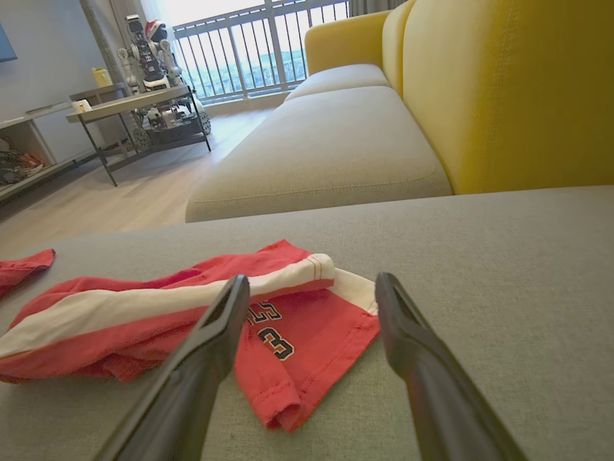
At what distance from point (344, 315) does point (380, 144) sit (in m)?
0.56

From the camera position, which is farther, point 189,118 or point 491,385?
point 189,118

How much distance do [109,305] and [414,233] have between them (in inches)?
11.25

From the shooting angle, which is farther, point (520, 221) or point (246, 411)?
point (520, 221)

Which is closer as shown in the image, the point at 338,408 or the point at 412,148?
the point at 338,408

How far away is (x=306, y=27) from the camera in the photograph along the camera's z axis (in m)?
3.48

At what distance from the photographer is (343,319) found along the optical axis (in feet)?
0.77

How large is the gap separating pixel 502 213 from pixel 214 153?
7.456ft

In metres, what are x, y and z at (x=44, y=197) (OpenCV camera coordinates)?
(-1.837, -0.232, 2.187)

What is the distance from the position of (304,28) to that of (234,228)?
3.73m

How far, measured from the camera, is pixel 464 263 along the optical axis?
28.2 centimetres

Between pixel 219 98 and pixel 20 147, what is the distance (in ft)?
7.42

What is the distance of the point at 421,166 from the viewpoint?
2.033 ft

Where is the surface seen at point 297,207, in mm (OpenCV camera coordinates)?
(-18, -44, 631)

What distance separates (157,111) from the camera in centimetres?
291.2

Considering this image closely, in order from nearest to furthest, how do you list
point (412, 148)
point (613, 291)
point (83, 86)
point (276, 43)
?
point (613, 291) → point (412, 148) → point (83, 86) → point (276, 43)

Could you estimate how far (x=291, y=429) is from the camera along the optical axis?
0.578 feet

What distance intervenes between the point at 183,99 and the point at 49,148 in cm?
118.2

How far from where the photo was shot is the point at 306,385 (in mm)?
196

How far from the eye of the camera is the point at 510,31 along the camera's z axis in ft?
1.43

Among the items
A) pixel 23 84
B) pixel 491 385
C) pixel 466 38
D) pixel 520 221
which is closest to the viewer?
pixel 491 385

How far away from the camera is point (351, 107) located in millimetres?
1093

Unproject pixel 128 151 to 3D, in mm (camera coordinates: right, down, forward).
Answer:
(-1646, -725, 2952)
